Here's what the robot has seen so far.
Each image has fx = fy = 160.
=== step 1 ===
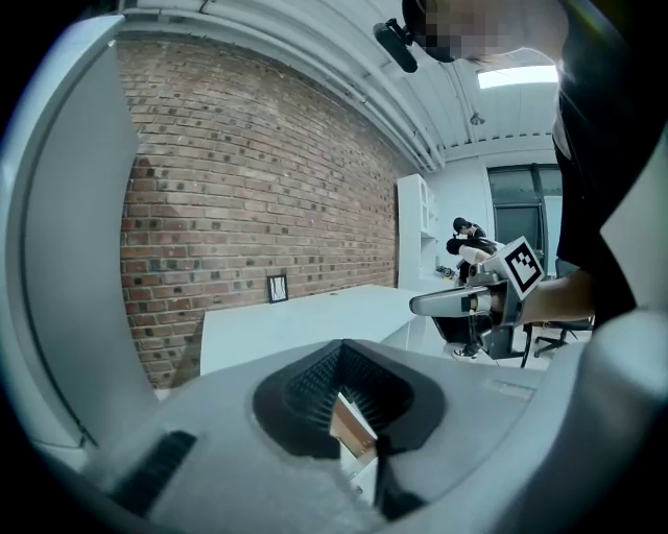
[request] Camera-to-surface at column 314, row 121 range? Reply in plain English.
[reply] 36.9 inches from the camera.
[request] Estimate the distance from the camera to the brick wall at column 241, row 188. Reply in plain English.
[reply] Approximately 27.0 inches.
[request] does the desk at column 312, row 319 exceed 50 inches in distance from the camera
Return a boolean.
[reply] False
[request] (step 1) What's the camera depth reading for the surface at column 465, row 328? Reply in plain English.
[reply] Roughly 8.0 inches from the viewpoint.
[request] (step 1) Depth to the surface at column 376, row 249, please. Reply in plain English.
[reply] The camera is 60.1 inches from the surface at column 376, row 249.
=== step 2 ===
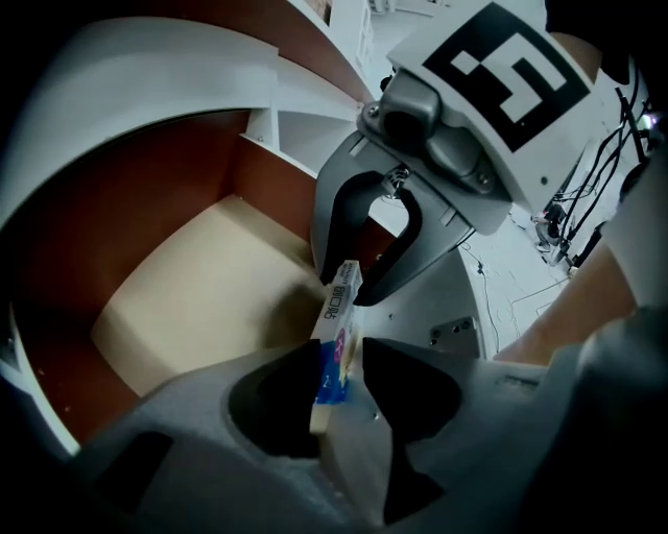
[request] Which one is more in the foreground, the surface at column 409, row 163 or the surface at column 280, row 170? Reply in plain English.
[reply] Pretty sure it's the surface at column 409, row 163.
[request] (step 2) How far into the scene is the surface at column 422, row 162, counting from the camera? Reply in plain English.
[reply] 3.5 inches or so.
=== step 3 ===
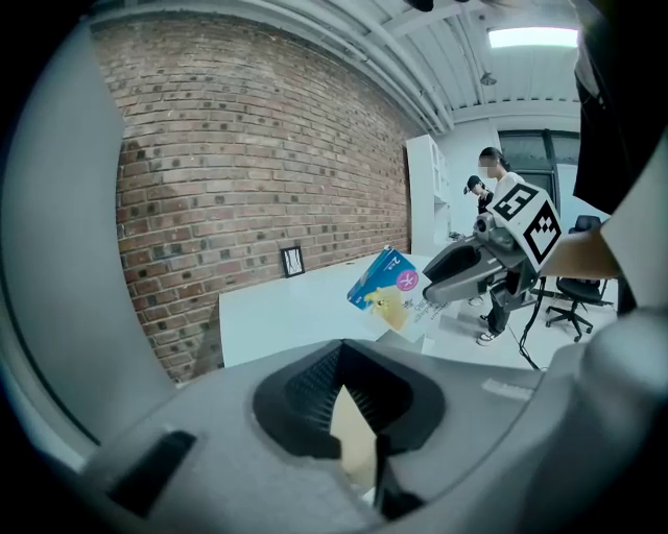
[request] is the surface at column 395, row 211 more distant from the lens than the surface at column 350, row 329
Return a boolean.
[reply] True
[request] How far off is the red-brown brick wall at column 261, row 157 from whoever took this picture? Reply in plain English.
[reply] It's about 24.8 inches away.
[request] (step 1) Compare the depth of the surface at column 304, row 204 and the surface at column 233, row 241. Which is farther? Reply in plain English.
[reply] The surface at column 304, row 204, I'd say.
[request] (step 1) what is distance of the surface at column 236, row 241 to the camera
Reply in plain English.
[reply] Roughly 27.4 inches.
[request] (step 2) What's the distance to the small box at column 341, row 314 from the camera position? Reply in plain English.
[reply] Looks like 4.4 inches.
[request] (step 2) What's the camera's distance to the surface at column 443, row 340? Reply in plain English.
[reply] That's 3.6 inches.
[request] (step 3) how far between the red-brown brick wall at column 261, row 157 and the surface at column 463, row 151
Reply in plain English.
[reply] Best guess: 113.1 inches.
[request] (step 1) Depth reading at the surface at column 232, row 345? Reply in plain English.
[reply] Its depth is about 15.4 inches.
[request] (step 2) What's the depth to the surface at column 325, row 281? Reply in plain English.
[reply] The camera is 5.3 inches from the surface at column 325, row 281.
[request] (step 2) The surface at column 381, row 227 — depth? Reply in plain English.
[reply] Somewhere near 7.6 inches.
